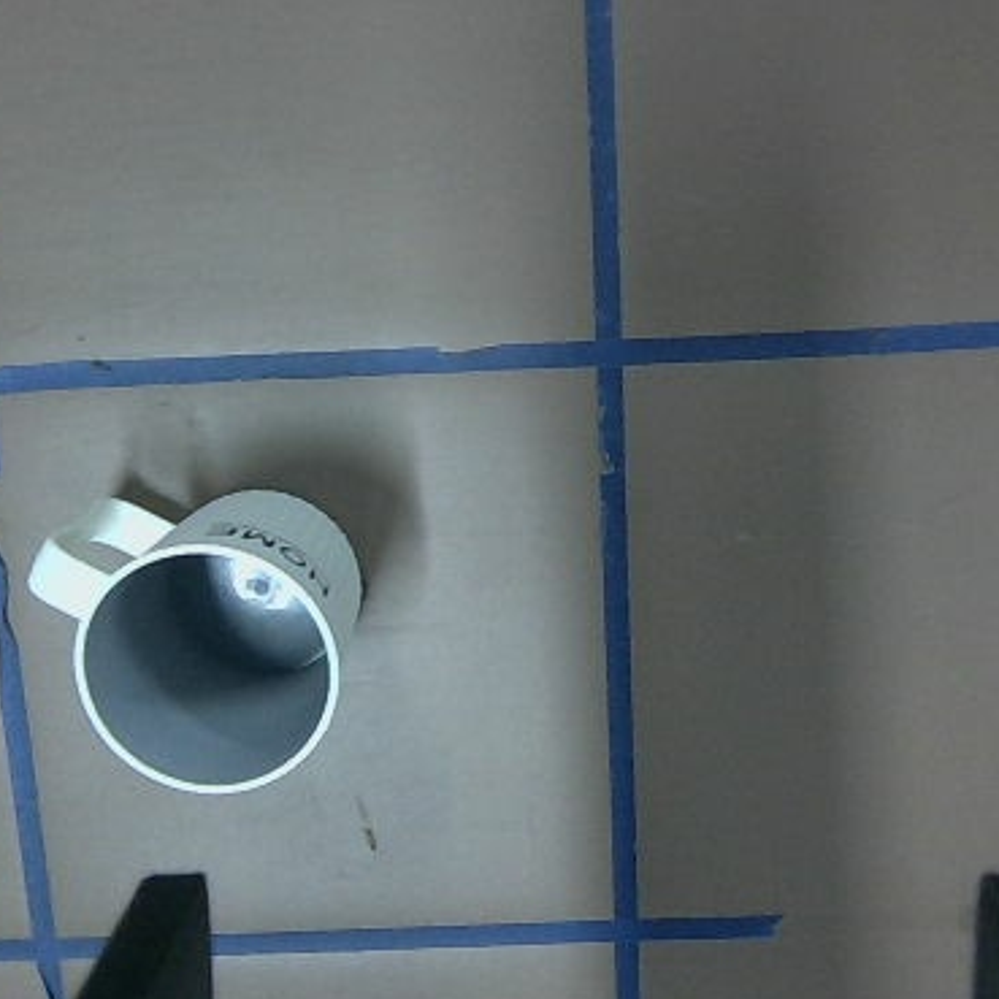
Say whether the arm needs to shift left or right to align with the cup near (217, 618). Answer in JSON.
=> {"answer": "left"}
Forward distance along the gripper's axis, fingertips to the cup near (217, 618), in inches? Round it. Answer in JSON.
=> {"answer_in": 13}
